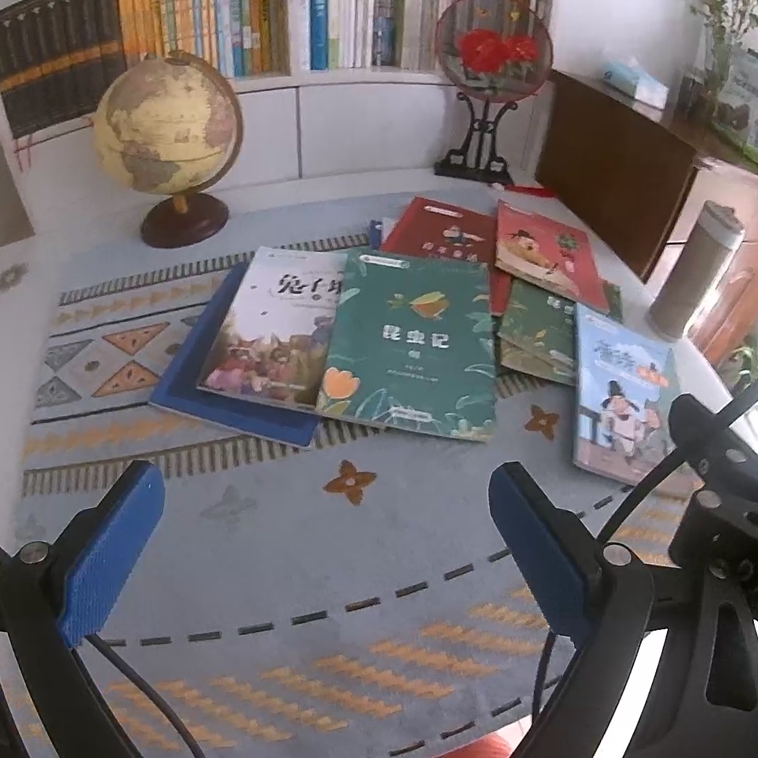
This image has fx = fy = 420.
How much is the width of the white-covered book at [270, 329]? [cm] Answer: about 11.5 centimeters
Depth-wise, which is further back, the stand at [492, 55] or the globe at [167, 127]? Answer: the stand
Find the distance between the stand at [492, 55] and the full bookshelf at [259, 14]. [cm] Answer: about 39.0 centimeters
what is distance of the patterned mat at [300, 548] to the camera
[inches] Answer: about 11.9 inches
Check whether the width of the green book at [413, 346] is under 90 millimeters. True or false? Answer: false
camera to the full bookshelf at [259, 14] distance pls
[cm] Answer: about 51.4 centimeters
